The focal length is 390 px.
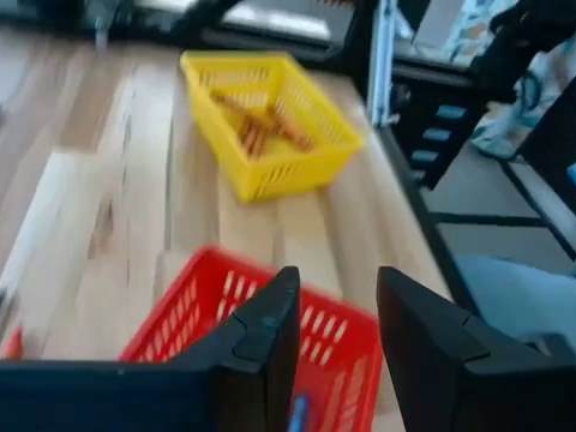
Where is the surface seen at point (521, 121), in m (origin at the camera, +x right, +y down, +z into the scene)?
(1.253, -0.506, 2.016)

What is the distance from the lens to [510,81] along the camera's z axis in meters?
0.571

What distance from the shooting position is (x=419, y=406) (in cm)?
7.5

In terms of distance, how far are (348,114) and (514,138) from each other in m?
2.030

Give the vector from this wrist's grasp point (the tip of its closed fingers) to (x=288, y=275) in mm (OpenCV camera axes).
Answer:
(-15, -5, -12)

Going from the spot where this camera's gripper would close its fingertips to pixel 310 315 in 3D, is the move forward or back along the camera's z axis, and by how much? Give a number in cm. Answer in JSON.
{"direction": "forward", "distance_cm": 11.3}

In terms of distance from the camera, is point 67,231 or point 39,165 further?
point 39,165

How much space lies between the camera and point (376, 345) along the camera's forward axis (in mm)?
202

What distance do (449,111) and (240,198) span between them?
40.7cm

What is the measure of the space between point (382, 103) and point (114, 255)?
34.7 cm

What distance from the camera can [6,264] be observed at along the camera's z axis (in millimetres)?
250

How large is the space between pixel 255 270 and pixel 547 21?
0.535 meters

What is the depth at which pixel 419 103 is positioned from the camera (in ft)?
1.870

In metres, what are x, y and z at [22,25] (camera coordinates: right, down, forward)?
(-0.287, -0.206, 0.432)

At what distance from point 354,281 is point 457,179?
1.879m

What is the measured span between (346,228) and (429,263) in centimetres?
7.8

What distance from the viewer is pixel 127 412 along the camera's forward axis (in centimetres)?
3.6

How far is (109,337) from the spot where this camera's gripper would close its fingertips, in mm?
180

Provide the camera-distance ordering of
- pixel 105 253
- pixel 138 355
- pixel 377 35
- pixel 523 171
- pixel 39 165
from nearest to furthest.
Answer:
pixel 138 355, pixel 105 253, pixel 39 165, pixel 377 35, pixel 523 171

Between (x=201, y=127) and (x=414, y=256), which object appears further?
(x=201, y=127)

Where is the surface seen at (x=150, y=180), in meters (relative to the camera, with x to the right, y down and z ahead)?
(-0.112, -0.029, 0.325)

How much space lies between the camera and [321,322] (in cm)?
22.4

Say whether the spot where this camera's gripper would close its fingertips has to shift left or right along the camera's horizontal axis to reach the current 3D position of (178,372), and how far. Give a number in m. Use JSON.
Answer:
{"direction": "left", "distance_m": 0.025}

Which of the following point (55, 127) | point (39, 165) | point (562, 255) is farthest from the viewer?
point (562, 255)

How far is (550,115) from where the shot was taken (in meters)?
1.998

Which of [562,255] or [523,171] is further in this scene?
[523,171]

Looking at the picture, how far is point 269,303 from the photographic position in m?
0.080
